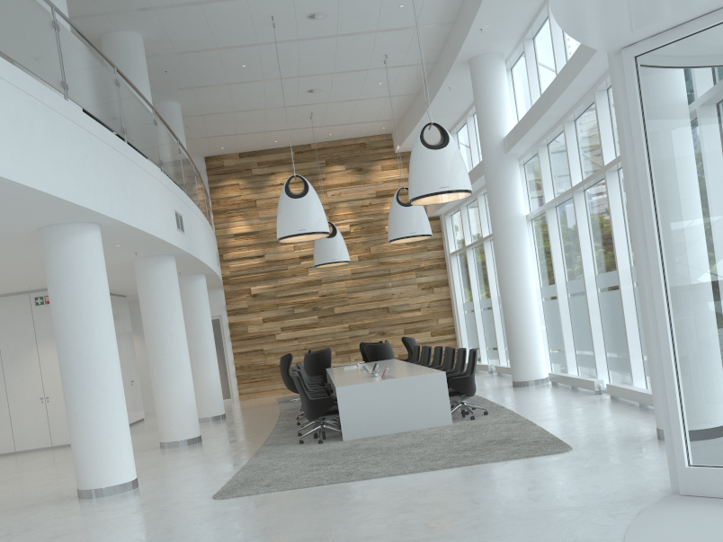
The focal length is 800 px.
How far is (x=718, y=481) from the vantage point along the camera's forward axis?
203 inches

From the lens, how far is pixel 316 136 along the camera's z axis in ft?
70.7

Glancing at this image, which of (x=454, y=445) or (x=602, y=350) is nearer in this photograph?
(x=454, y=445)

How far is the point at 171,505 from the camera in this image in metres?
7.75

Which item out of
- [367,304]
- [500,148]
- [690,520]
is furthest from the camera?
[367,304]

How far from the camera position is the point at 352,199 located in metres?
22.2

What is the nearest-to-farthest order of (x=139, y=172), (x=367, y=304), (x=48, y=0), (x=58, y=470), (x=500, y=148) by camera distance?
(x=48, y=0) → (x=139, y=172) → (x=58, y=470) → (x=500, y=148) → (x=367, y=304)

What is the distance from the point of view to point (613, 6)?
4.79 m

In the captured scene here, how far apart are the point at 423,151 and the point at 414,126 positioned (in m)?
9.19

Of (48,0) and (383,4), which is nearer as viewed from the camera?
(48,0)

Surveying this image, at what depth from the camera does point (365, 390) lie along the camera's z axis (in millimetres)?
10598

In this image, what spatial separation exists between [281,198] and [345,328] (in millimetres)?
9164

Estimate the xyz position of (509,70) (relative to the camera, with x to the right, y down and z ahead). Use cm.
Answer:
(288, -387, 1583)

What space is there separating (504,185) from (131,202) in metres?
7.24

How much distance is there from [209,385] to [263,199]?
7.05m

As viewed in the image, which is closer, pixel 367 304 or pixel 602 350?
pixel 602 350

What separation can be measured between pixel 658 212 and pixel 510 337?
30.9 feet

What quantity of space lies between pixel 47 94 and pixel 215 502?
4.23 metres

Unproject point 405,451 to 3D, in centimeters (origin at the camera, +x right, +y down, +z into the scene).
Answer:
(50, 206, 892)

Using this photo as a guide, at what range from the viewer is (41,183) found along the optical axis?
24.4ft

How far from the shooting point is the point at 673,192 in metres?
5.38

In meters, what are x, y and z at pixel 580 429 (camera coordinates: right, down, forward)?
(2.48, 1.79, 8.83)

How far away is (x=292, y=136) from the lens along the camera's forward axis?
2122 centimetres
